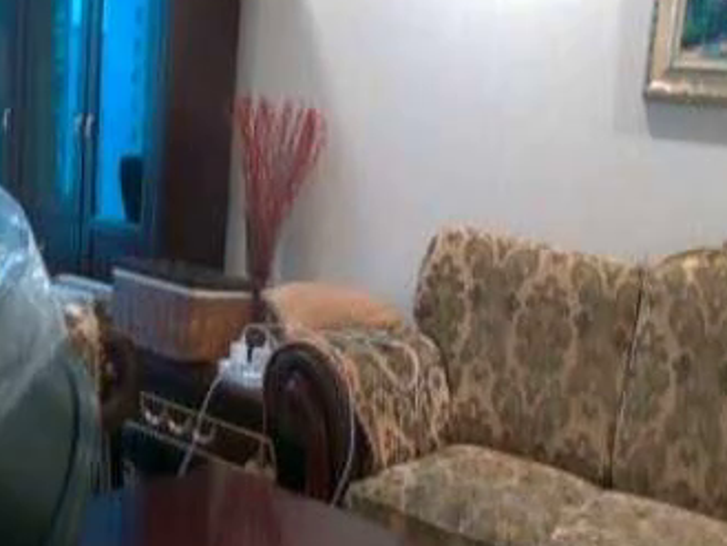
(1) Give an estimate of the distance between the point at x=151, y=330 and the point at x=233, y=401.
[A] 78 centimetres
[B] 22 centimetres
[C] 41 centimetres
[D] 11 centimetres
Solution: C
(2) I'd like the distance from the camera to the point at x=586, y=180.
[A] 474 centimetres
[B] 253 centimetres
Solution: B
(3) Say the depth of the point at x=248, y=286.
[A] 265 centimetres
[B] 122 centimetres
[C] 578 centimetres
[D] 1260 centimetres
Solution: A
